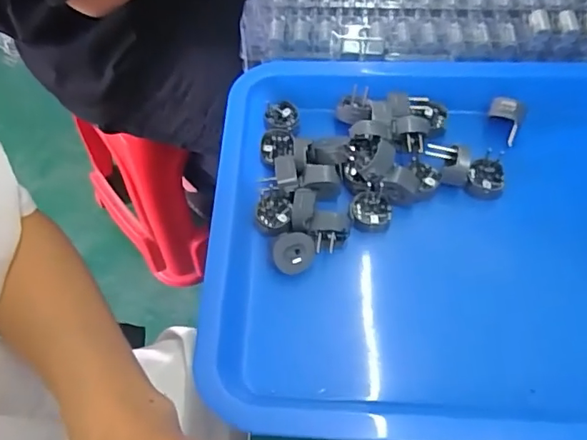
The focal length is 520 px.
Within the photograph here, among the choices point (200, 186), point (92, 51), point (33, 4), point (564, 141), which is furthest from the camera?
point (200, 186)

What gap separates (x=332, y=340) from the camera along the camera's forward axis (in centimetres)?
32.1

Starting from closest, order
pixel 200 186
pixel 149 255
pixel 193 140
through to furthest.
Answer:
pixel 193 140 → pixel 200 186 → pixel 149 255

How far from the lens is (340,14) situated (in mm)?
417

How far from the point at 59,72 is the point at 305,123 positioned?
37.1 cm

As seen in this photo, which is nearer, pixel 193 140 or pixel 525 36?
pixel 525 36

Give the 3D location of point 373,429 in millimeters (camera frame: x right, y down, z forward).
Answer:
(40, 106, 269)

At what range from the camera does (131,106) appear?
0.64 metres

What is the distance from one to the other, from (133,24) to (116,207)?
21.65 inches

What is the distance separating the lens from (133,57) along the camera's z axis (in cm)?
61.1

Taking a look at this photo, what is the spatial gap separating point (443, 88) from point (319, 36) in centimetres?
10.1

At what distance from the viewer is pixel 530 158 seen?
38.8cm

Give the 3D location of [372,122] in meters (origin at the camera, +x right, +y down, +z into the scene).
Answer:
(0.055, -0.069, 0.372)

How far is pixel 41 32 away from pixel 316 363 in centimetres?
47.9

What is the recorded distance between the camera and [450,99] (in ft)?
1.30

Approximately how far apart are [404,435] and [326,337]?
2.93 inches

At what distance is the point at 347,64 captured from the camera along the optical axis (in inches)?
15.58

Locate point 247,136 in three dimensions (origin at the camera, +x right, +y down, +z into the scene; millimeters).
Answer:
(-34, -62, 384)

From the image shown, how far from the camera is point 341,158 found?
36.4cm

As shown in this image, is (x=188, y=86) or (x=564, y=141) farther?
(x=188, y=86)

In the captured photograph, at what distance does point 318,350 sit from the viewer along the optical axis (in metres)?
0.32

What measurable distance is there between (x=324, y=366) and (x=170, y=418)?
11.1 cm

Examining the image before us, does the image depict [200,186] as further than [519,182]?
Yes
